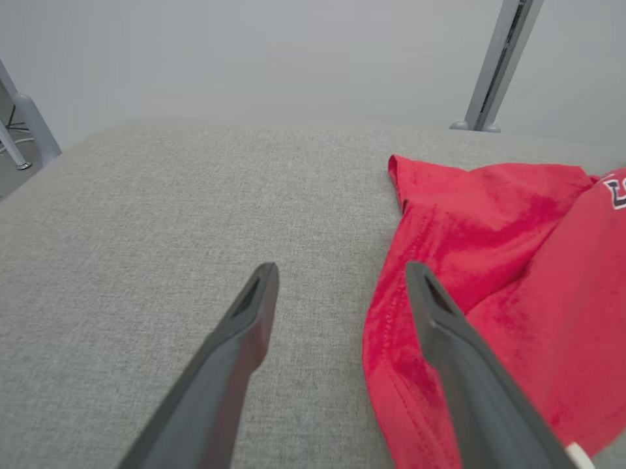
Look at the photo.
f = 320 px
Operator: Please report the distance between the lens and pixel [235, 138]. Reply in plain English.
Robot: The estimated depth of pixel [235, 138] from the camera is 334 mm.
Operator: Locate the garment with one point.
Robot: [551, 273]
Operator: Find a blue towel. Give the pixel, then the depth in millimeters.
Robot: I'd need a view that shows the blue towel, and this one doesn't.
